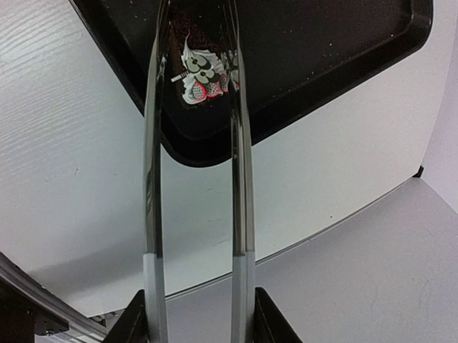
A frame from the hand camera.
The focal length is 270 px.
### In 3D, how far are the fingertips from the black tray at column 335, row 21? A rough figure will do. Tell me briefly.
252 mm in a straight line.

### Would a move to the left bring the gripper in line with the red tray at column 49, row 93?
I'd need a view that shows the red tray, and this one doesn't.

